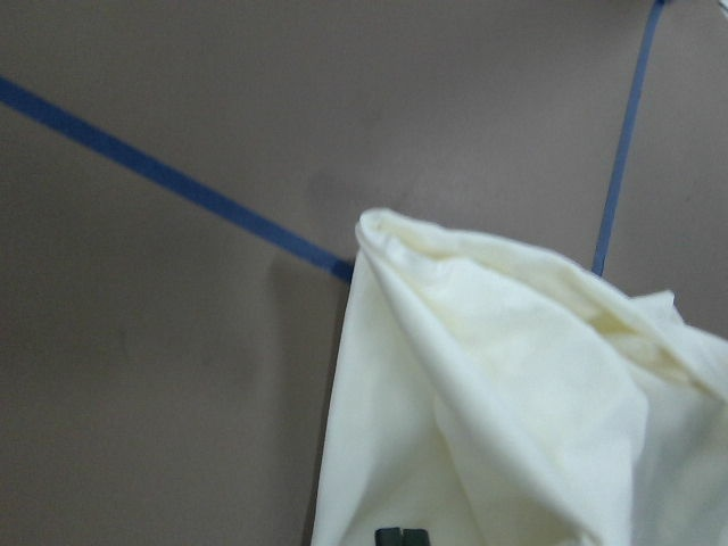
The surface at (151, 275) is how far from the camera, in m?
It's 0.203 meters away.
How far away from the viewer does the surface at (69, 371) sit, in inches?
Its depth is about 7.4 inches.
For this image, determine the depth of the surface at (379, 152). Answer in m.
It's roughly 0.253 meters from the lens.
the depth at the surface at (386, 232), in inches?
Roughly 9.5 inches.
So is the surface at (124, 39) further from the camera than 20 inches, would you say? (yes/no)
No
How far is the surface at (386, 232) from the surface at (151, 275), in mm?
102 millimeters
